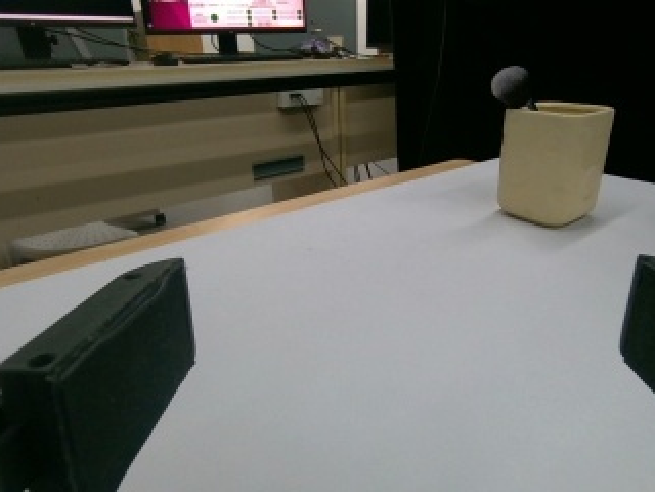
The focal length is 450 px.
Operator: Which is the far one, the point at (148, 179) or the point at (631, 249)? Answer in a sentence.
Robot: The more distant is the point at (148, 179).
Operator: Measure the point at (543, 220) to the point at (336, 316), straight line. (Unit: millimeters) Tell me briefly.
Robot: approx 247 millimetres
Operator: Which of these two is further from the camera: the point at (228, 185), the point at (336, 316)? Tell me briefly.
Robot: The point at (228, 185).
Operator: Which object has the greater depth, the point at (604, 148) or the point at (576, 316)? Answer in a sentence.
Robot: The point at (604, 148) is deeper.
